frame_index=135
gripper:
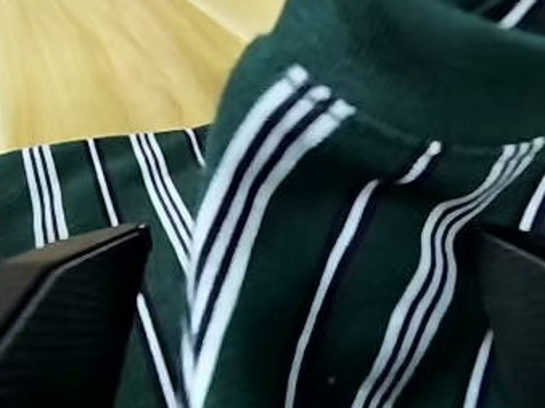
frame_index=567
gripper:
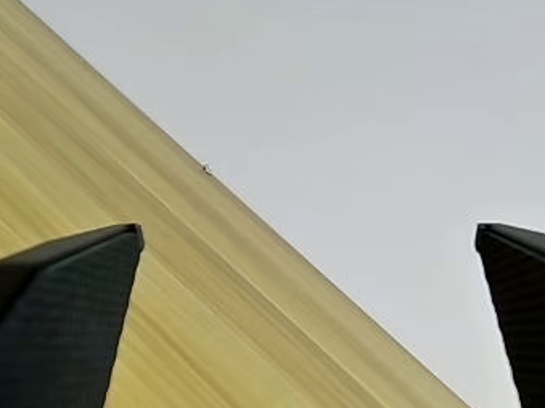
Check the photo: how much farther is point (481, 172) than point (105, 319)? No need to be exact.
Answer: 62 cm
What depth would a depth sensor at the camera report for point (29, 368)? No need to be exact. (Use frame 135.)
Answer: 7 cm
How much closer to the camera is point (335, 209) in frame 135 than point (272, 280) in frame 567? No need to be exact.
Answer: 54 cm
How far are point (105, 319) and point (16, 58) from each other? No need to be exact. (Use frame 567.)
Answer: 68 cm
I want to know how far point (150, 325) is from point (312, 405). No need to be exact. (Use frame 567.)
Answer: 17 cm
